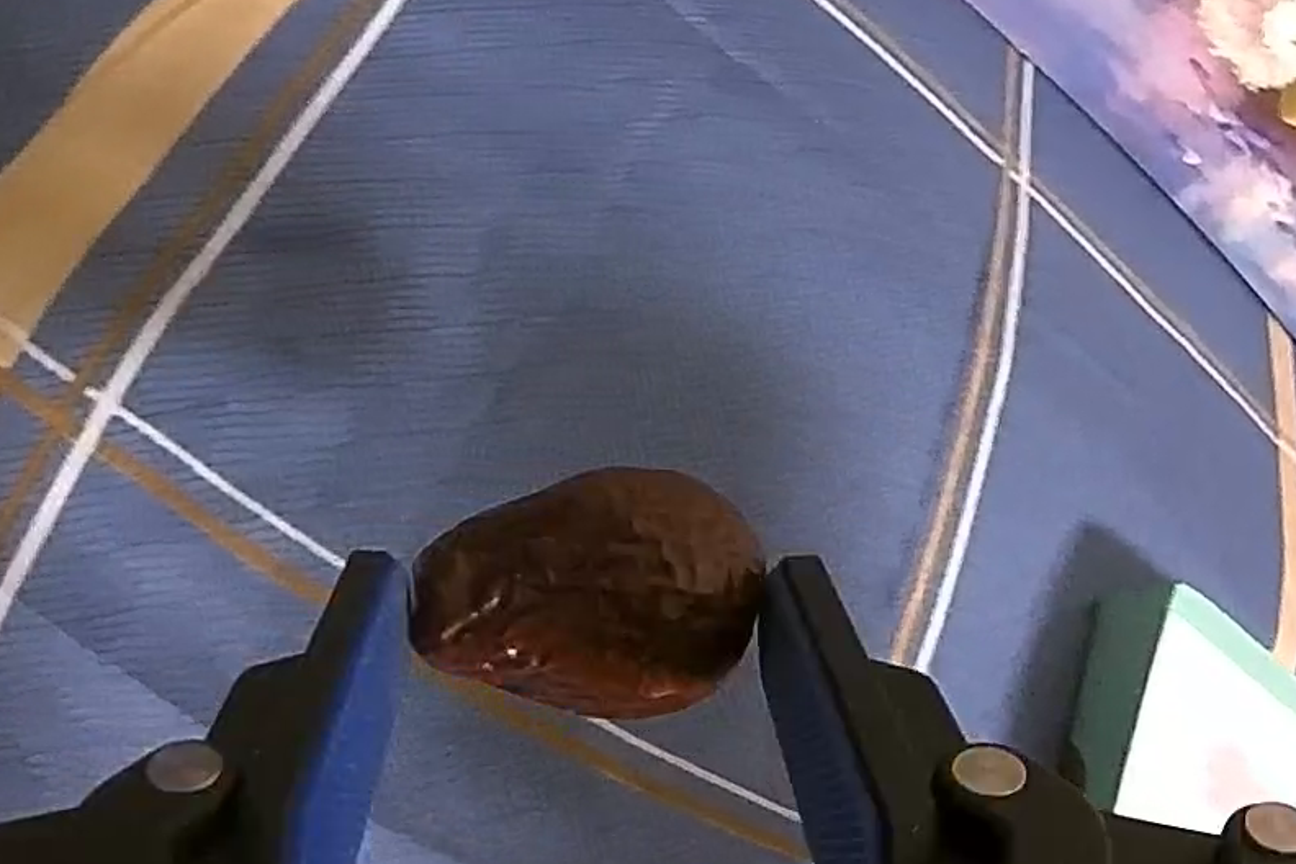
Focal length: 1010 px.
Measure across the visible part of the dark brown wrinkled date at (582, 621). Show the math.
Physical size: about 3.0 cm
Endpoints: (572, 712), (600, 468)
Size in the image = sqrt((600 - 572)^2 + (712 - 468)^2) = 246 px
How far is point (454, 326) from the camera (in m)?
0.212
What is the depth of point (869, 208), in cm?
28.2
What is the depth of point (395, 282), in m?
0.210
